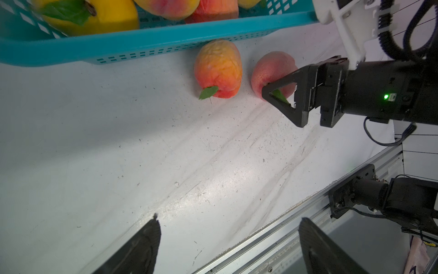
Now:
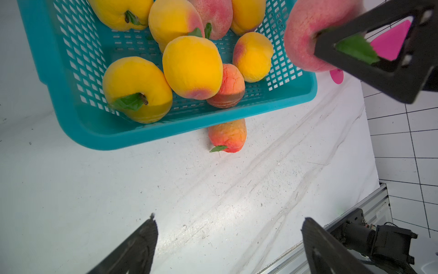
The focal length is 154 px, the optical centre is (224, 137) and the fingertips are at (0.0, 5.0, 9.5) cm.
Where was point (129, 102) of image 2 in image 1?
[69, 13]
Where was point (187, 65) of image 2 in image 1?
out of view
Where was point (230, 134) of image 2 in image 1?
[220, 68]
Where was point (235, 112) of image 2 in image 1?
[222, 24]
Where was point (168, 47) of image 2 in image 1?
out of view
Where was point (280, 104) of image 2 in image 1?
[284, 21]
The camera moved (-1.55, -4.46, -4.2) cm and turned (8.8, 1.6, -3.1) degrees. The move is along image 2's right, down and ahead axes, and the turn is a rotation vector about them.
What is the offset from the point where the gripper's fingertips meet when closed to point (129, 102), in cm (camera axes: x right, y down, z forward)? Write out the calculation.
In image 1: (69, 13)
Lens distortion: small
Corrected for the turn = (69, 13) rotated by (-8.8, -1.6, 3.1) degrees = (83, 38)
Parallax in y = 38 - 102 = -64 px
Pixels from centre = 38 - 137 = -99 px
Depth = (focal length * move down - pixels from centre * move ahead) / parallax = (154 * (-4.46) - (-99) * (-4.2)) / (-64) = (-686.84 - 415.8) / (-64) = -1102.64 / (-64) = 17.2 cm
Right of the camera ≈ -10.7 cm
Down from the camera ≈ -3.6 cm
Offset = (right, down, depth) - fingertips = (-10.7, -3.6, 17.2) - (0.0, 5.0, 9.5) = (-10.7, -8.6, 7.7) cm
If I closed now, would that point be between the fingertips? no
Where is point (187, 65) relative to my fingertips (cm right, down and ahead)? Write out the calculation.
In image 1: out of view, so can't triangulate
Estimated depth ≈ 17.6 cm
Right of the camera ≈ -4.2 cm
Down from the camera ≈ -7.7 cm
Offset = (right, down, depth) - fingertips = (-4.2, -7.7, 17.6) - (0.0, 5.0, 9.5) = (-4.2, -12.7, 8.1) cm
If I closed now, would that point be between the fingertips? no
